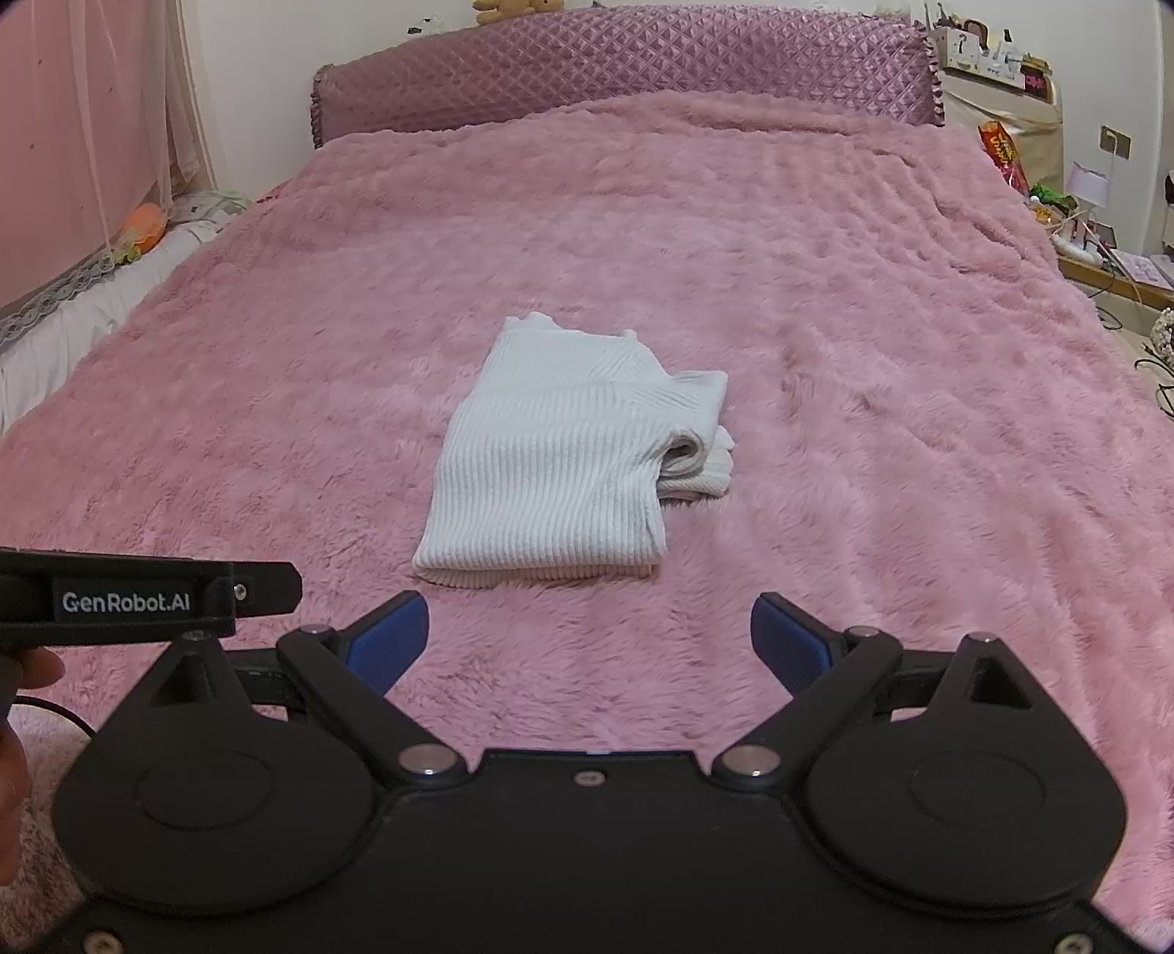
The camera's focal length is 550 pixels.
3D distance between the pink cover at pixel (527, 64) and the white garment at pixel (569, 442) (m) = 1.500
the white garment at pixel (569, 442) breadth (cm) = 18.3
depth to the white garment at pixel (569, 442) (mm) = 356
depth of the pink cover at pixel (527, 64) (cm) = 125.8
